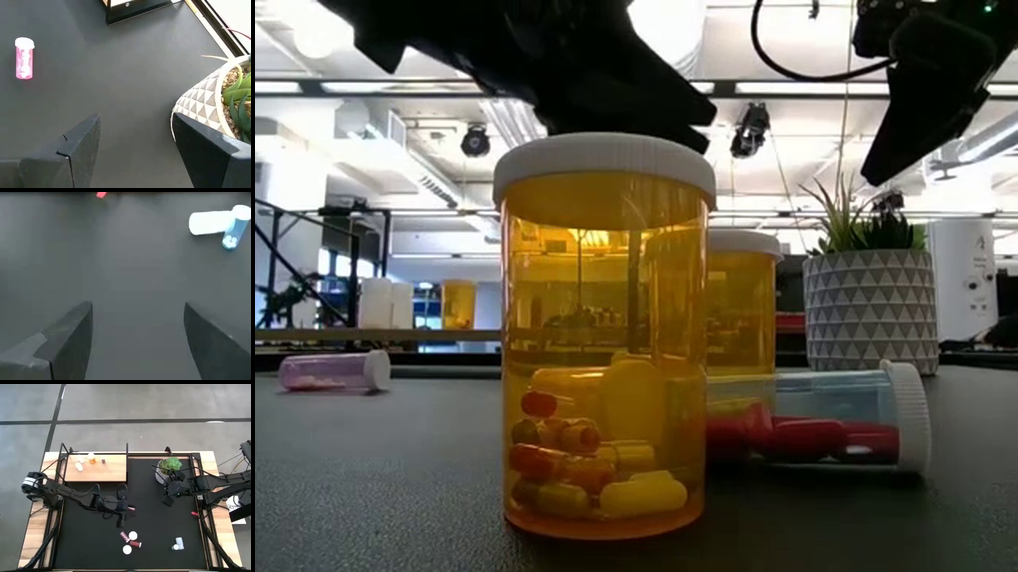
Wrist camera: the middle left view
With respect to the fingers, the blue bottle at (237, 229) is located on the right.
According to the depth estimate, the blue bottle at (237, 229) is 339 mm from the camera.
